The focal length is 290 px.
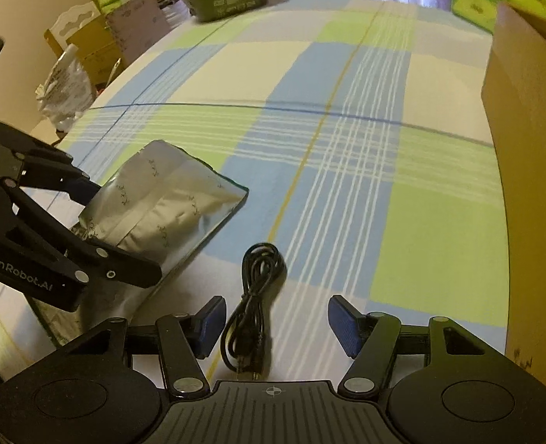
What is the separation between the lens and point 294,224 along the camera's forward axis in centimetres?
20.9

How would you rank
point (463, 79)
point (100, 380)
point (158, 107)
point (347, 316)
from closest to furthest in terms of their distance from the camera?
point (100, 380) → point (347, 316) → point (463, 79) → point (158, 107)

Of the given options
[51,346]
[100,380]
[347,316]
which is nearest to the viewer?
[100,380]

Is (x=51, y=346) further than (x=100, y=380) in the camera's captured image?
Yes

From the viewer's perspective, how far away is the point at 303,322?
16.9 cm

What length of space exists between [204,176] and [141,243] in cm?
6.6

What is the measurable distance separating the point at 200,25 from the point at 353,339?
655 millimetres

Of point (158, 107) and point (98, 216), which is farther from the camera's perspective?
point (158, 107)

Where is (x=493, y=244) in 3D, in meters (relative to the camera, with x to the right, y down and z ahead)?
(0.160, 0.015, 0.167)

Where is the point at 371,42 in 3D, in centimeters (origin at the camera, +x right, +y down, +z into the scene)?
(14.3, -26.2, 35.0)

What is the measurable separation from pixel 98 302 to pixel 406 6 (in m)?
0.699

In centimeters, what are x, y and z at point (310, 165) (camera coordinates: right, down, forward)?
(3.1, -4.7, 23.8)

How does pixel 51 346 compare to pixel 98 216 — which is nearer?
pixel 98 216

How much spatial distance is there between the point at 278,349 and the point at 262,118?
0.723 ft

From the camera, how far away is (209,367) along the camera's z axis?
16.1cm

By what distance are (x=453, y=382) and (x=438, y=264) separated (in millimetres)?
138

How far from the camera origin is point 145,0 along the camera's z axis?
943mm

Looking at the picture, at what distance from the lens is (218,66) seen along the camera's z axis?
0.376 m

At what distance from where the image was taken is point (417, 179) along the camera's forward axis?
0.211 m

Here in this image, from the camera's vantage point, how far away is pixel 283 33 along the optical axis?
1.339ft

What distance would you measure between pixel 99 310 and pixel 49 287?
3.01 inches

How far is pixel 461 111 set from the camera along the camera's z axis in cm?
24.6

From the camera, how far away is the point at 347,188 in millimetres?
218
